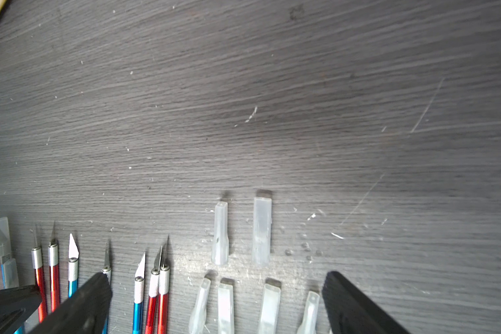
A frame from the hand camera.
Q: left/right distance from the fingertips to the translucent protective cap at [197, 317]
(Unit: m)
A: Left by 0.020 m
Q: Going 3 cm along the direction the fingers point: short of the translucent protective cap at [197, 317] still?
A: Yes
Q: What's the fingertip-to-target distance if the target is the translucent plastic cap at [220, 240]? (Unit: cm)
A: 6.5 cm
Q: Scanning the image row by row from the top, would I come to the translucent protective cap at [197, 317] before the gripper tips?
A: No
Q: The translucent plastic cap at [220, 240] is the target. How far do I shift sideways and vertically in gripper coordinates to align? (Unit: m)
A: Left by 0.003 m; down by 0.034 m
